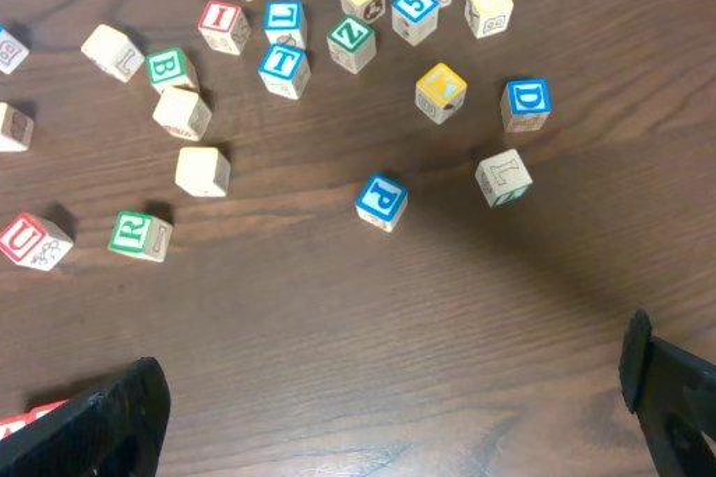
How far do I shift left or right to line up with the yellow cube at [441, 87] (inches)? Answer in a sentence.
Taken left-right from the claw, the yellow cube at [441, 87] is located 1.6 inches right.
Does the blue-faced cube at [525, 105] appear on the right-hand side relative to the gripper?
Yes.
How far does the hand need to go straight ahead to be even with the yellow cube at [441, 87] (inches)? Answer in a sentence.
Moving straight along its axis, the tool tip reaches the level of the yellow cube at [441, 87] after 11.9 inches.
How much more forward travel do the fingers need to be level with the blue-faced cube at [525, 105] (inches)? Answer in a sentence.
The axial distance from the jaws to the blue-faced cube at [525, 105] is 11.4 inches.
